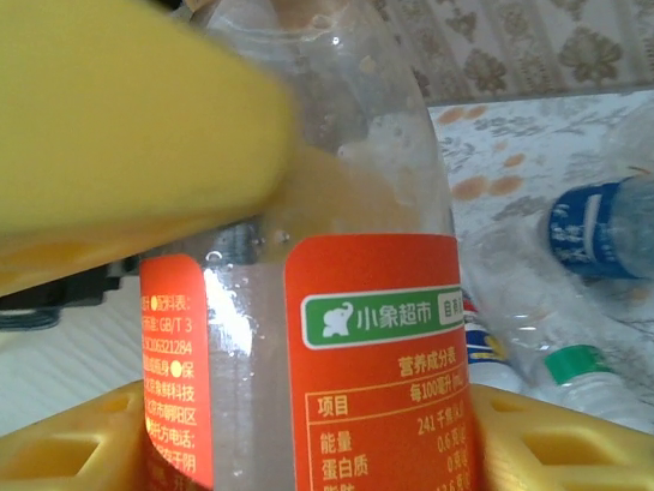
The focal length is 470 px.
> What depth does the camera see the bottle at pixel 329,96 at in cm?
7
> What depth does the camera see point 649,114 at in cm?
41
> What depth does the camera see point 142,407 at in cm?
8
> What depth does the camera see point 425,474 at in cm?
6
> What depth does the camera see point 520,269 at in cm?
39
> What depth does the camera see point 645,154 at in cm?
39
